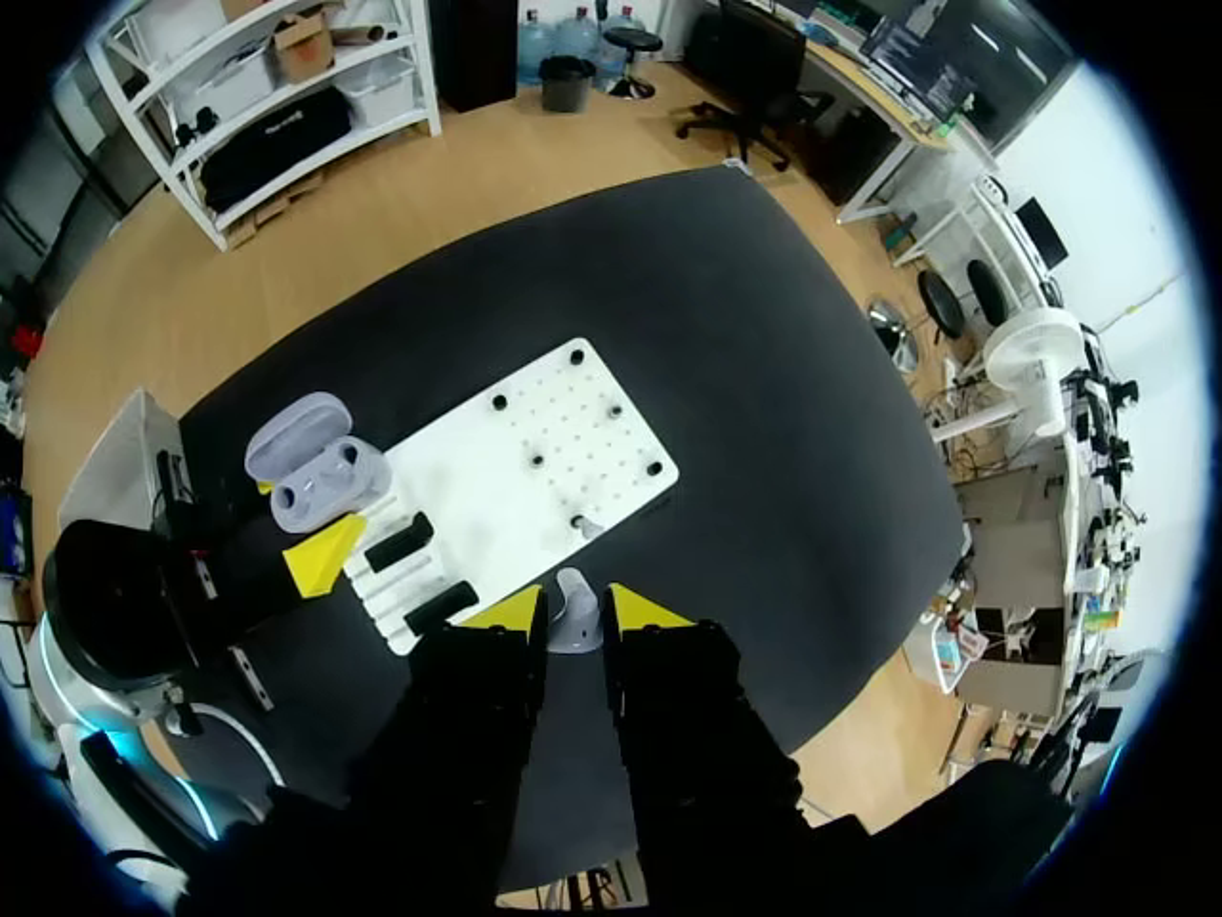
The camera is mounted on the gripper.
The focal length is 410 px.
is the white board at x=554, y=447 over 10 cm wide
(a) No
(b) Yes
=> b
